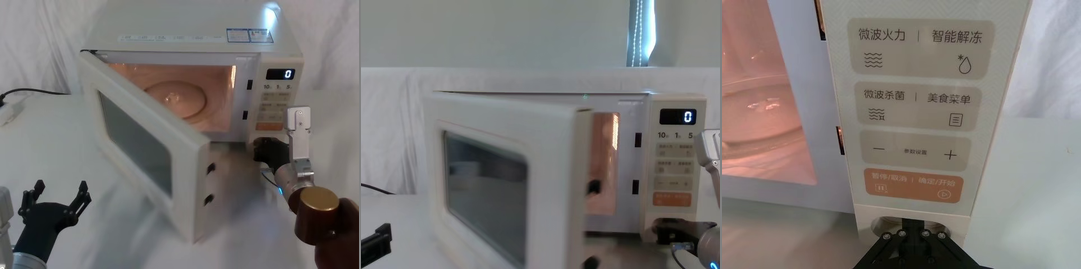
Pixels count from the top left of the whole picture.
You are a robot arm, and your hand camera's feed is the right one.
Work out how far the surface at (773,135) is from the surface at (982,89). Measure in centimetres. Approximately 23.1 centimetres.
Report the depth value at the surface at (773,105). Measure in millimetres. Approximately 304 millimetres.
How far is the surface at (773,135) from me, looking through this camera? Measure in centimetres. Depth: 24.3 centimetres.
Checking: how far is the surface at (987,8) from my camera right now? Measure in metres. Looks like 0.080 metres.
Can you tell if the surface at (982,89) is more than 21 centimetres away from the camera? no
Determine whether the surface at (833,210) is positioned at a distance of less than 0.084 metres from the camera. no
